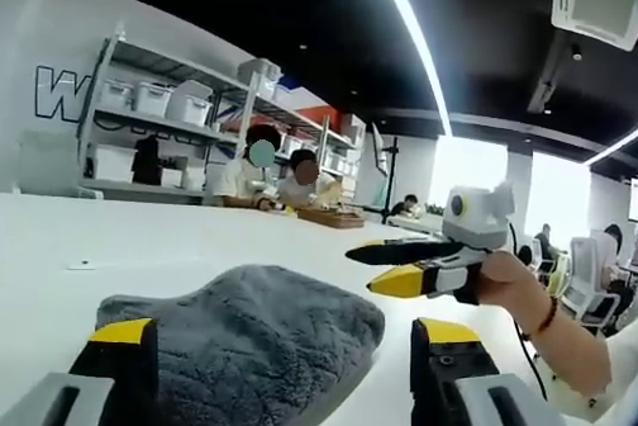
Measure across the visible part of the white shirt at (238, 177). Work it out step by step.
Physical size ≈ 35.2 cm
Edges: (220, 176), (272, 181)
Apparent size = √((272 - 220)² + (181 - 176)²) = 52 px
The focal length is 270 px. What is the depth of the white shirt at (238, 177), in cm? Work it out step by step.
Distance = focal length · physical size / apparent size = 270 · 35.2 / 52 = 182.8 cm
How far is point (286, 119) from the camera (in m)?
3.536
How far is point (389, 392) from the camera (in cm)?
18.7
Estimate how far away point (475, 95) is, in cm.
319.0
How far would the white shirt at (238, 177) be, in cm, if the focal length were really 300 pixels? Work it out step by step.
Distance = focal length · physical size / apparent size = 300 · 35.2 / 52 = 203.1 cm
